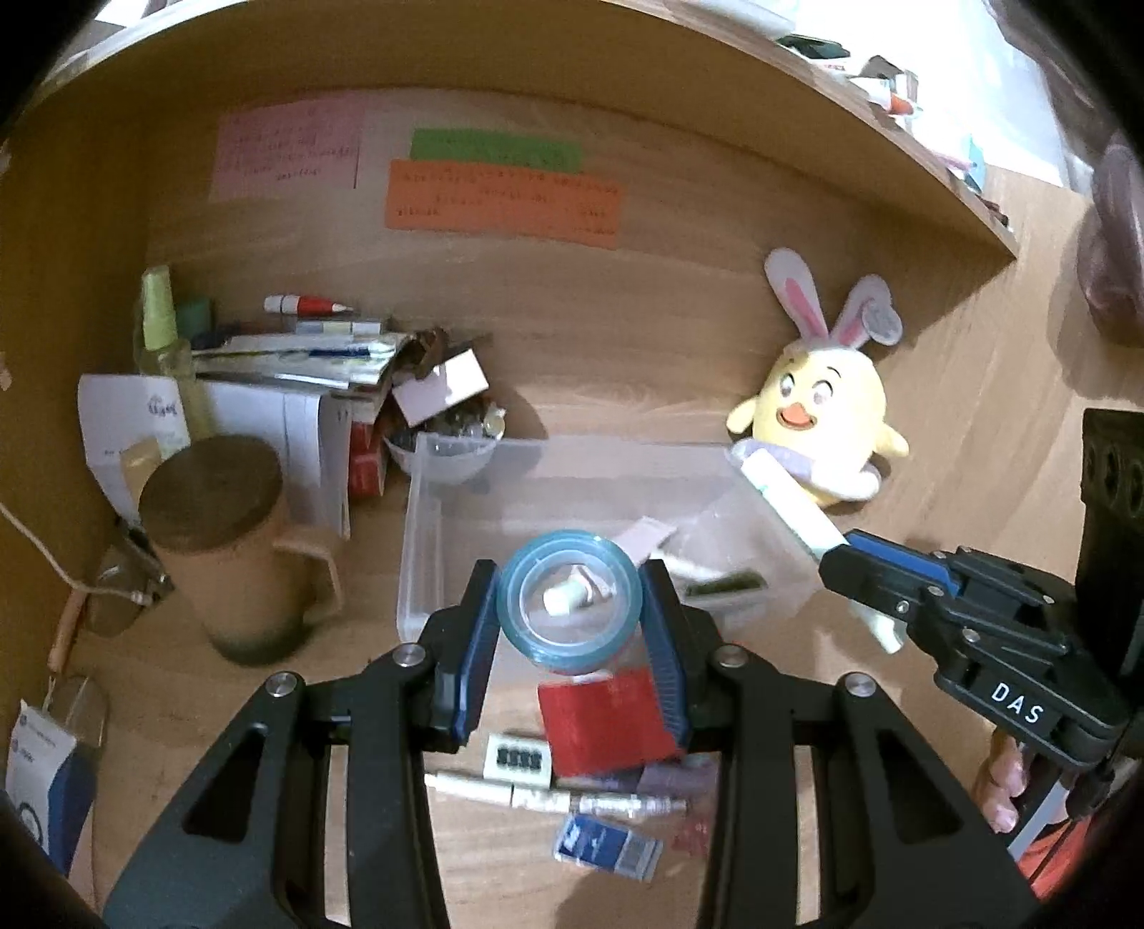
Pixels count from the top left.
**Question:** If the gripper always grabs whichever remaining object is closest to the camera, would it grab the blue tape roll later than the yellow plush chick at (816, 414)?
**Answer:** no

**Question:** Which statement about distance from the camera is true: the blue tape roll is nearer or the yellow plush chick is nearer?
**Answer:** the blue tape roll is nearer

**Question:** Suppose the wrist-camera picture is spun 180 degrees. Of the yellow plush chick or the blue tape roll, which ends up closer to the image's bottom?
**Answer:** the yellow plush chick

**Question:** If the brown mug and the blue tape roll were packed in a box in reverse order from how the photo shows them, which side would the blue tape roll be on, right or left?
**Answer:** left

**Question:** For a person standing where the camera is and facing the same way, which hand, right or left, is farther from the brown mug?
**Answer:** right

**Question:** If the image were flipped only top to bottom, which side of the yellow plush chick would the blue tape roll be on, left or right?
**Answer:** left

